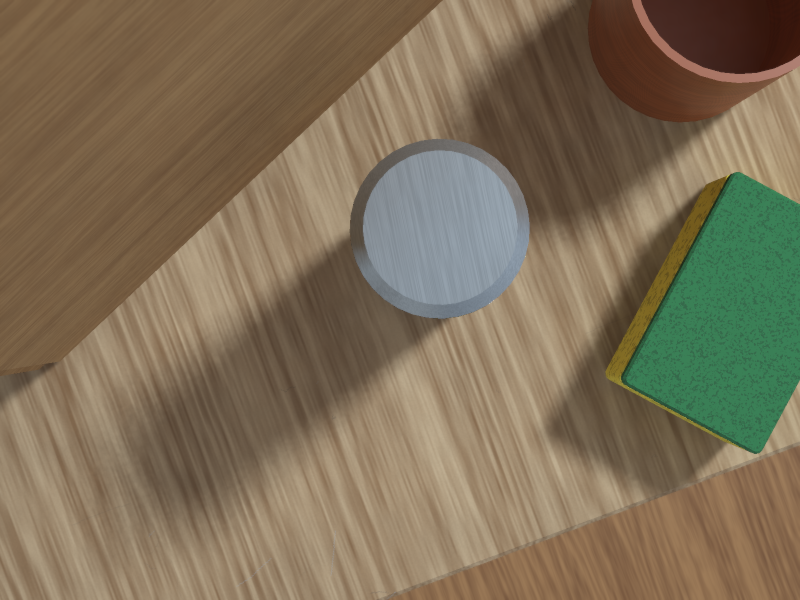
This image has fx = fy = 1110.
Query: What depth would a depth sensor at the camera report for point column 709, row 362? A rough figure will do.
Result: 42 cm
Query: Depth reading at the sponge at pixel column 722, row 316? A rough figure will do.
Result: 42 cm
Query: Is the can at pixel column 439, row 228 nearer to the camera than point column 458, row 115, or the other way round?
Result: the can at pixel column 439, row 228
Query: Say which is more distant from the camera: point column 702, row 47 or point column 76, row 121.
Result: point column 702, row 47
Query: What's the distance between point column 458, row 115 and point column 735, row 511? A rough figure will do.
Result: 83 cm
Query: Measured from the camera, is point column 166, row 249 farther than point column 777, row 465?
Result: no
